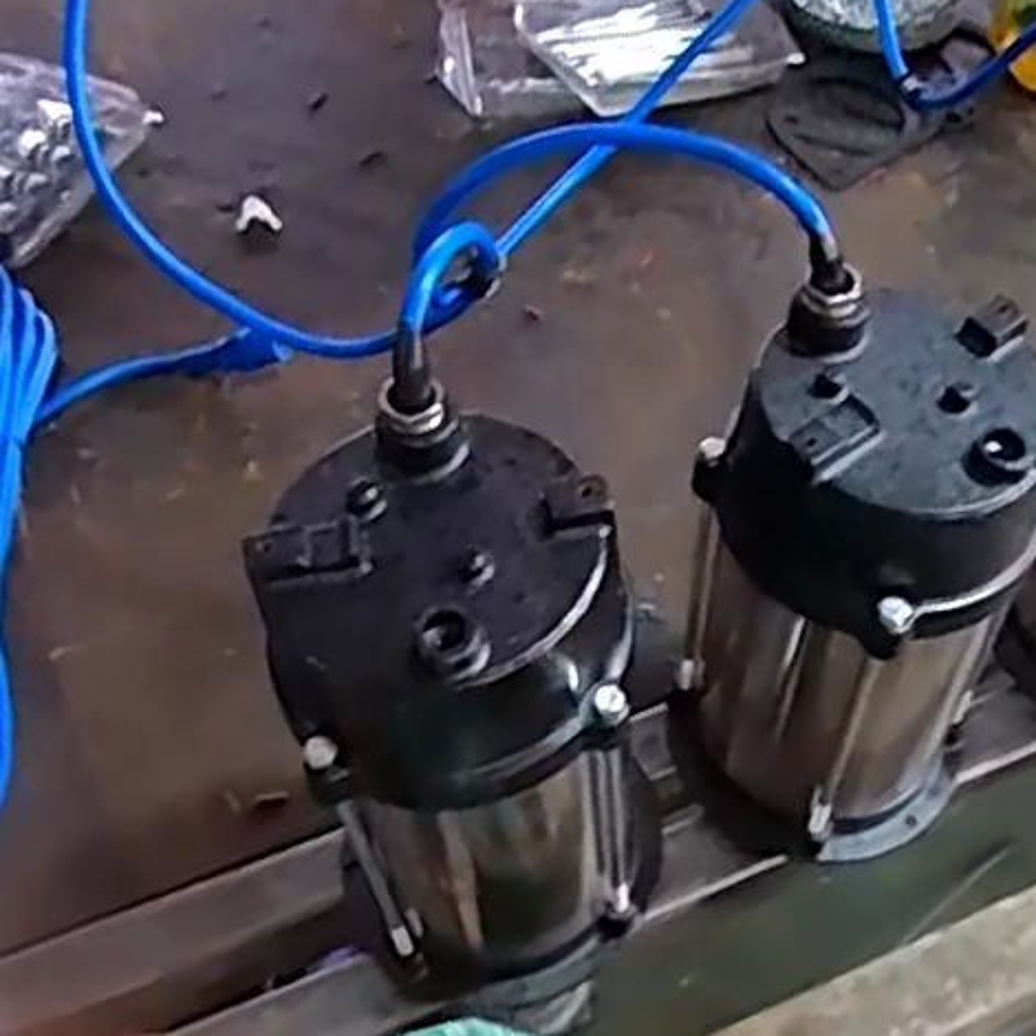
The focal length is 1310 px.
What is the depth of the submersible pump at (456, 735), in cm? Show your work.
Edge pixels: (382, 394), (590, 967)
Actual size ≈ 23.8 cm
Size in the image = √((590 − 382)² + (967 − 394)²) = 610 px
Distance = focal length × actual size / size in the image = 1310 × 23.8 / 610 = 51.1 cm
